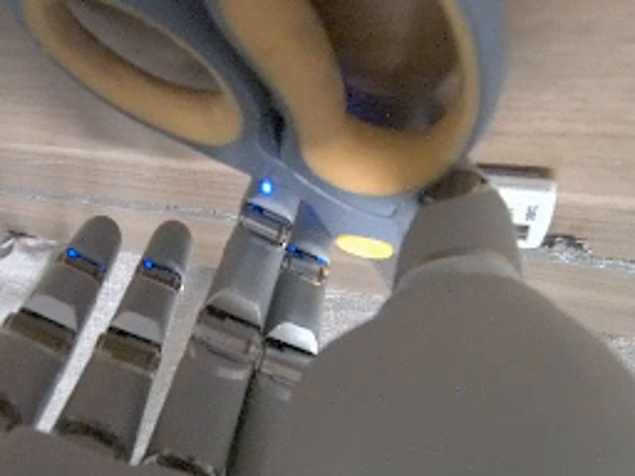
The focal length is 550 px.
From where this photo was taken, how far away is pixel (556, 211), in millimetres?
186mm.
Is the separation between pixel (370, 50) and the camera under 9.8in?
Yes.
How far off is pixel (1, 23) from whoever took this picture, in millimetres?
126mm.
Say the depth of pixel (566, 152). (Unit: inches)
5.6in.
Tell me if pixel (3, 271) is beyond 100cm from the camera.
No.
